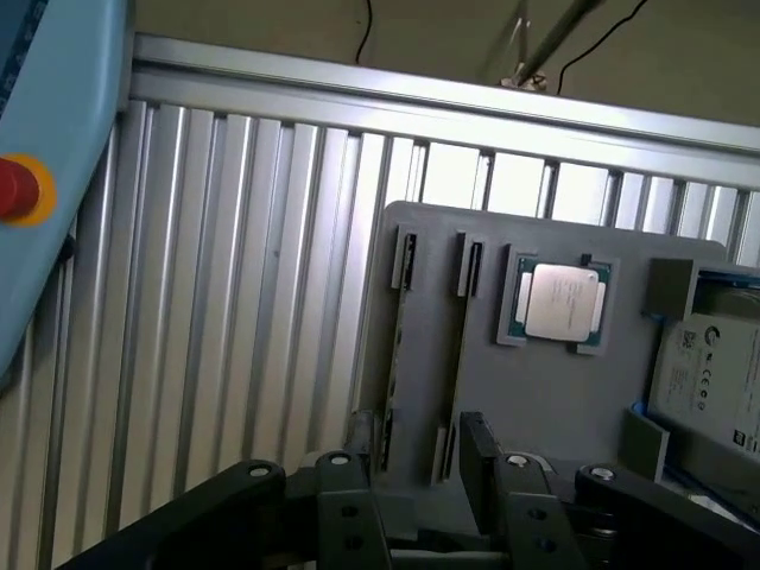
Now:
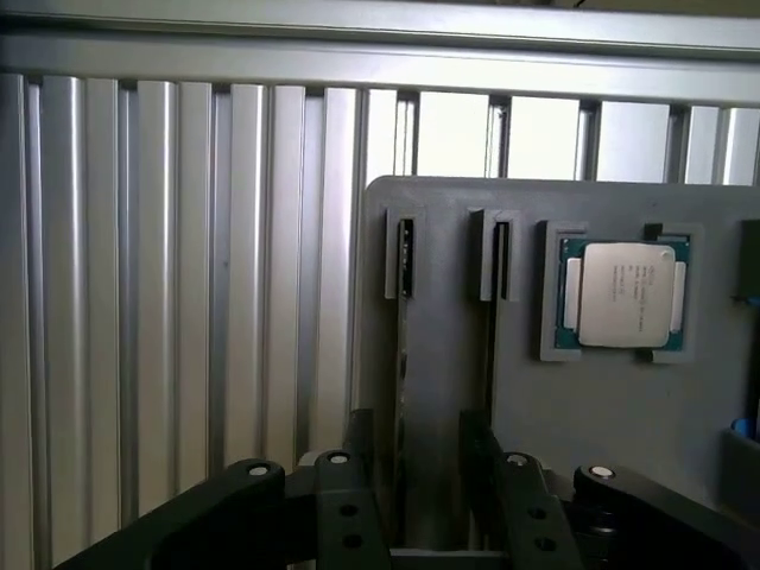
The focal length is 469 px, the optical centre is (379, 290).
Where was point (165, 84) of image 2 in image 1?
[247, 119]
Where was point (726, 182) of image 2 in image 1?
[644, 228]
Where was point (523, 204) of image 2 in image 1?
[495, 231]
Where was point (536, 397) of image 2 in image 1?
[492, 370]
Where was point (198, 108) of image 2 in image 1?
[269, 139]
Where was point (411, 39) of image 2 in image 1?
[427, 104]
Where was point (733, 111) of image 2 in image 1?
[653, 178]
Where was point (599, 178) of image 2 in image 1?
[553, 216]
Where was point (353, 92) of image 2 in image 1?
[382, 137]
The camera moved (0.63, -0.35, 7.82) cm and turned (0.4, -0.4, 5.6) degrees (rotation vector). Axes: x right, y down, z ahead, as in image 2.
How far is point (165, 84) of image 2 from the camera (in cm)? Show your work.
Match in image 1: (247, 119)
Lens distortion: small
Corrected for the turn = (247, 119) rotated by (-0.4, 0.4, -5.6) degrees = (235, 137)
Disparity in x = 235 - 165 = 70 px
Pixels from centre = 235 - 379 = -144 px
Depth = (focal length × move right - pixels from centre × move ahead) / disparity = (469 × 0.63 - (-144) × 7.82) / 70 = (295.47 - (-1126.08)) / 70 = 1421.55 / 70 = 20.3 cm
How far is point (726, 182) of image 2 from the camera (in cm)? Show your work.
Match in image 1: (644, 228)
Lens distortion: small
Corrected for the turn = (644, 228) rotated by (-0.4, 0.4, -5.6) degrees = (641, 205)
Disparity in x = 641 - 726 = -85 px
Pixels from centre = 641 - 379 = 262 px
Depth = (focal length × move right - pixels from centre × move ahead) / disparity = (469 × 0.63 - 262 × 7.82) / (-85) = (295.47 - 2048.84) / (-85) = -1753.37 / (-85) = 20.6 cm
